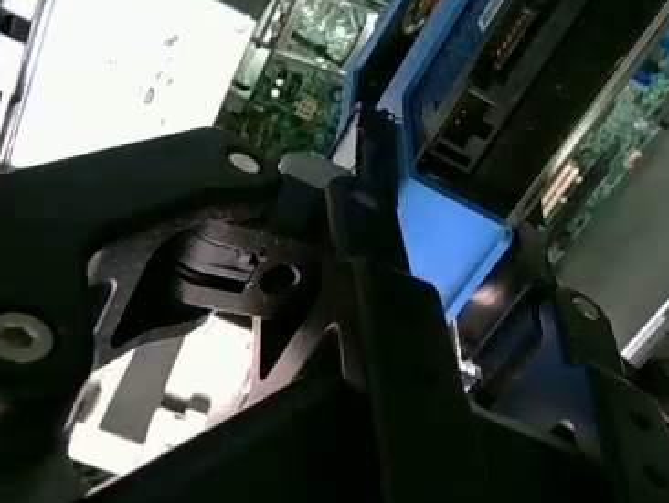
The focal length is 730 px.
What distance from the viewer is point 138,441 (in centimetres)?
45.3

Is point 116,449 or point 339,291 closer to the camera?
point 339,291

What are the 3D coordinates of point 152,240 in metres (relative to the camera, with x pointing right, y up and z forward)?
(-0.023, 0.001, 0.093)

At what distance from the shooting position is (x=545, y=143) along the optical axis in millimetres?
131

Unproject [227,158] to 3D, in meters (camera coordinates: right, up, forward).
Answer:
(-0.015, 0.014, 0.107)

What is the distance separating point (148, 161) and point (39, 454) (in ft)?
0.14

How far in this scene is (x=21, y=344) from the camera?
6.8 cm

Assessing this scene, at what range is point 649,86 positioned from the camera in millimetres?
433

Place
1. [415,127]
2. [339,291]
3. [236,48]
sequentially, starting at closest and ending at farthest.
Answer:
[339,291], [415,127], [236,48]

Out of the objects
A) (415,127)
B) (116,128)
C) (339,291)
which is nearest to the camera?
(339,291)

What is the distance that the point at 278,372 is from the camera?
0.343 feet

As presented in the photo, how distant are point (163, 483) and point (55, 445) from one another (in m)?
0.01

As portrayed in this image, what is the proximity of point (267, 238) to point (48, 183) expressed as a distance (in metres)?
0.03

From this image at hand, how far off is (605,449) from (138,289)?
0.214ft

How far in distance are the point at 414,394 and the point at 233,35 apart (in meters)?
0.25

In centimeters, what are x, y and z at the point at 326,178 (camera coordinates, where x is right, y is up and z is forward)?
(-0.1, 1.2, 11.9)

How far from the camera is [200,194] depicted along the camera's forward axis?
97 millimetres

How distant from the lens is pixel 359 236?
0.11m

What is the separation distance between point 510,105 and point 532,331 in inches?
1.64

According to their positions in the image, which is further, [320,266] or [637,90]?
[637,90]

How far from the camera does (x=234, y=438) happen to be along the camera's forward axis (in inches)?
2.87

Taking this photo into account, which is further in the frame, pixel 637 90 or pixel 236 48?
pixel 637 90

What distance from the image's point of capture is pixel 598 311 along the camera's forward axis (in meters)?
0.12
